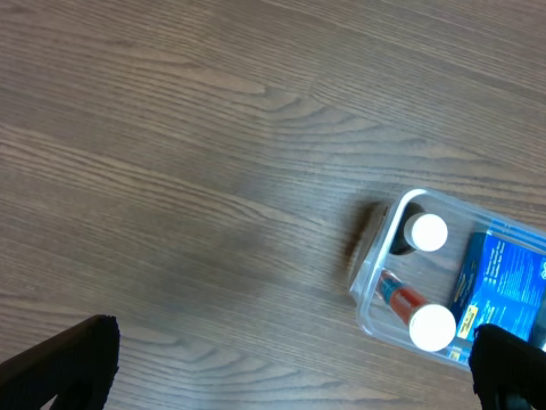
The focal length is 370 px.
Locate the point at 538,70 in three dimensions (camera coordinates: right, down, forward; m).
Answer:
(0.305, -0.155, 0.404)

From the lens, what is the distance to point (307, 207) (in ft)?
1.31

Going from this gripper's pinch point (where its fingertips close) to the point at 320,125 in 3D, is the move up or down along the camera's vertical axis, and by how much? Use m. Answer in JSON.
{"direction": "up", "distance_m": 0.120}

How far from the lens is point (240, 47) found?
39.7 centimetres

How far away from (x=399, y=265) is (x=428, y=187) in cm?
9.3

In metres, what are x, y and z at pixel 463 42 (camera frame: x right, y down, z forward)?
(0.215, -0.183, 0.402)

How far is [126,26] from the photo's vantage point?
0.39m

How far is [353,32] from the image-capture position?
399 mm

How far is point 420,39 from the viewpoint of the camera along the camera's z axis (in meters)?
0.40

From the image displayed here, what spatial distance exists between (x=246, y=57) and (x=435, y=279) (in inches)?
12.55

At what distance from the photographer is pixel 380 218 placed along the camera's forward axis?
400 mm

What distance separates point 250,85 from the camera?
39.7 centimetres

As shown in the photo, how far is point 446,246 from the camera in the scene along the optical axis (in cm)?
40.1

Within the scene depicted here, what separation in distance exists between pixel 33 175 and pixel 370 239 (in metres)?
0.36

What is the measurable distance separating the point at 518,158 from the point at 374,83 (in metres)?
0.19

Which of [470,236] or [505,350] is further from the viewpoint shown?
[470,236]

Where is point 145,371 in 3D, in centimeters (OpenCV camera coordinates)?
(-13.5, 17.6, 39.6)

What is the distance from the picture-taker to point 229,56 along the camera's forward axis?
0.40 metres

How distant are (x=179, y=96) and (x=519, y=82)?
38.1 cm

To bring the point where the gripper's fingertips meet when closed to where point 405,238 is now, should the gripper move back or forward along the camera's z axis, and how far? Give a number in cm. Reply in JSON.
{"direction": "forward", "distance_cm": 19.8}

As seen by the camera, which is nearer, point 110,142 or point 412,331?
point 412,331

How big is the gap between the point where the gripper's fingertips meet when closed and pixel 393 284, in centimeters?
27.8

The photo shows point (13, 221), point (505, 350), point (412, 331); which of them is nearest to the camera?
point (505, 350)

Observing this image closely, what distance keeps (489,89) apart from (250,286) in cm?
34.6

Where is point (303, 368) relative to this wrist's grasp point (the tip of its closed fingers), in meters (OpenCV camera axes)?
(0.029, 0.144, 0.304)

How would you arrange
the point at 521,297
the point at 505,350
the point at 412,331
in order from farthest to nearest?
the point at 521,297 > the point at 412,331 > the point at 505,350

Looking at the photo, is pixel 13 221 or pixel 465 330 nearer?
pixel 465 330
